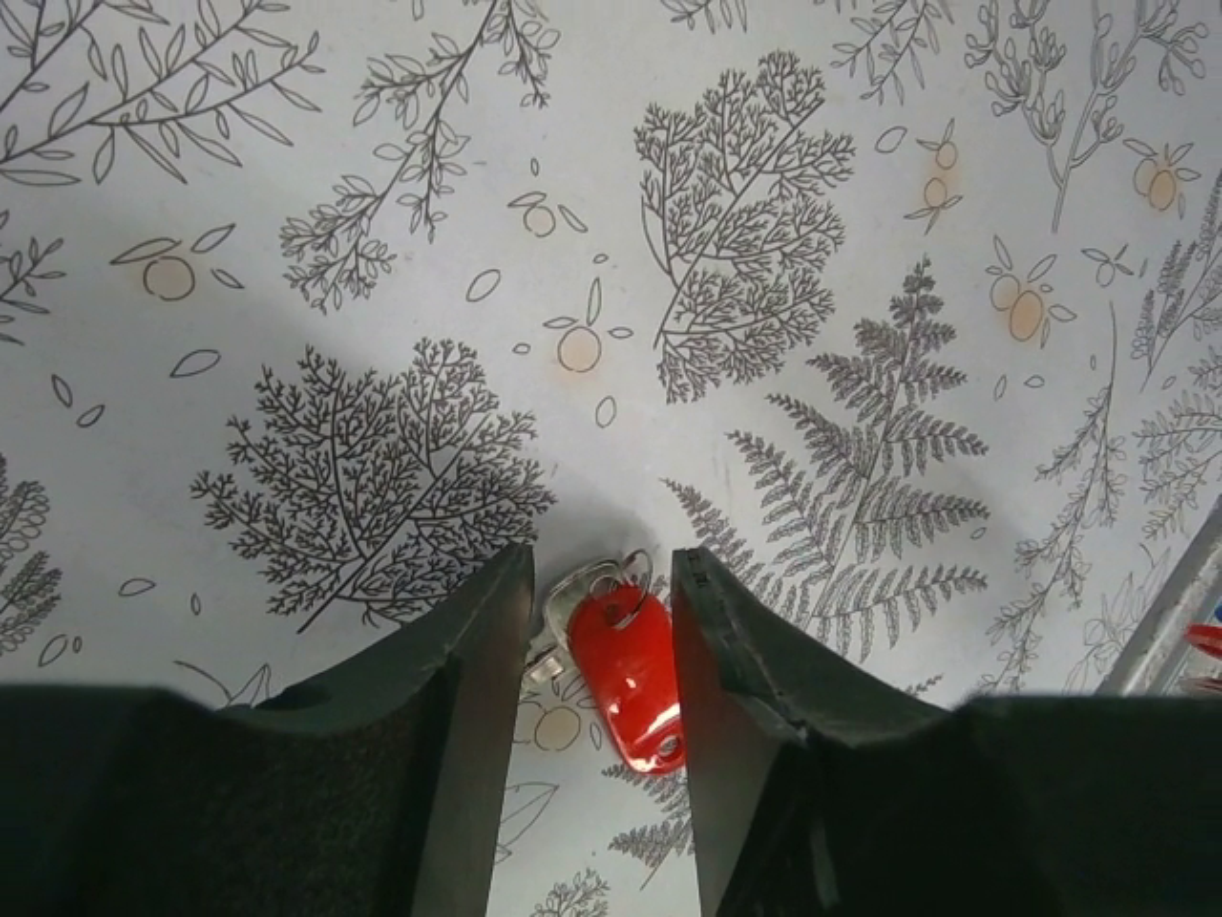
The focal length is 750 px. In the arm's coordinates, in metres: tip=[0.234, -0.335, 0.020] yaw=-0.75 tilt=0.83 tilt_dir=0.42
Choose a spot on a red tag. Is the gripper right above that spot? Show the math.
Red tag: pixel (621, 648)
Going straight down, the gripper lands at: (583, 553)
Error right in the image ≈ 0.006 m
Error up in the image ≈ -0.019 m
Image right, in the arm's axes = (cos(yaw), sin(yaw)) = (cos(-0.75), sin(-0.75)) = (0.732, -0.682)
Image up, in the arm's axes = (-sin(yaw), cos(yaw)) = (0.682, 0.732)
Move = error right × image right + error up × image up = 0.006 × (0.732, -0.682) + (-0.019) × (0.682, 0.732) = (-0.009, -0.018) m
Goal = tip + move = (0.234, -0.335) + (-0.009, -0.018) = (0.225, -0.353) m
Length of the move = √((-0.009)² + (-0.018)²) = 0.02012 m
Lined up (within 0.02 m)? 0.02012 ≥ 0.02, so no
